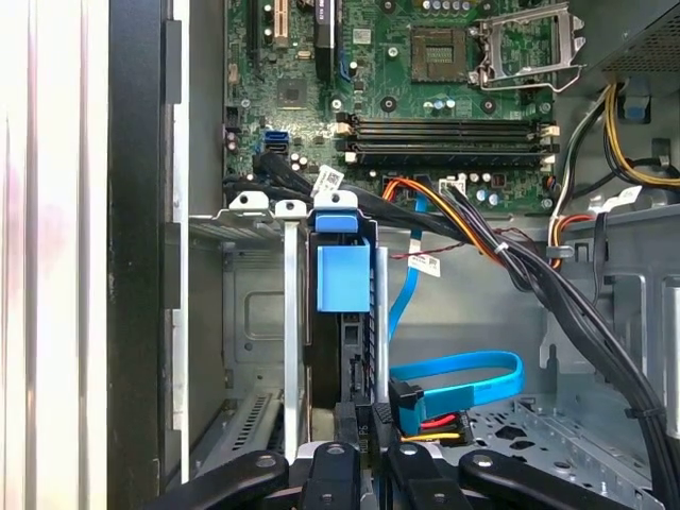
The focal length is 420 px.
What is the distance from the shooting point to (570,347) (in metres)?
0.269

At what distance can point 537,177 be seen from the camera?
314 millimetres

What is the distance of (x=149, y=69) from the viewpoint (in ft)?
0.489

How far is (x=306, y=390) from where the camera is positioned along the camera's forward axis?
6.76 inches

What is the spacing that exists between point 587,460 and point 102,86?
412 mm

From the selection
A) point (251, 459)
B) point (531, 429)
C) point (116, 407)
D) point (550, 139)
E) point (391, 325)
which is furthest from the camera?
point (550, 139)

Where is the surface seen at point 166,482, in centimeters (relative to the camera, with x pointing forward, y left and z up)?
(14.9, 6.2, -7.9)

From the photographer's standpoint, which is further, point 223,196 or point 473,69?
point 473,69

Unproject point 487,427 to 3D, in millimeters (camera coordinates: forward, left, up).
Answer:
(288, -103, -115)

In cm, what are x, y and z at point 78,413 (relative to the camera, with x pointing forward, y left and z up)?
(31.8, 19.8, -11.6)

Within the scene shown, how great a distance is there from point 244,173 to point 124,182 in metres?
0.160

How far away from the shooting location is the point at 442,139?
0.305m

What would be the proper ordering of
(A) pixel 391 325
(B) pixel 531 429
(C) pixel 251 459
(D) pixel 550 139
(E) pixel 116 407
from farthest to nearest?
1. (D) pixel 550 139
2. (B) pixel 531 429
3. (A) pixel 391 325
4. (E) pixel 116 407
5. (C) pixel 251 459

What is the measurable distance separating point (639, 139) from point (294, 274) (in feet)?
1.037

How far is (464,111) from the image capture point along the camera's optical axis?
312mm

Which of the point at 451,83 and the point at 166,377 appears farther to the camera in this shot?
the point at 451,83

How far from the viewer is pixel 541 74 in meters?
0.306

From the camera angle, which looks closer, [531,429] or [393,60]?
[531,429]

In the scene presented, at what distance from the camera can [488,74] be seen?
308 mm

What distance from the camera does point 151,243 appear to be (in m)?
0.148

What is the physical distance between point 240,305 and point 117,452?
0.576 feet

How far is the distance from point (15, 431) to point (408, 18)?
16.94 inches

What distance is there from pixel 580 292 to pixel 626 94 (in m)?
0.189
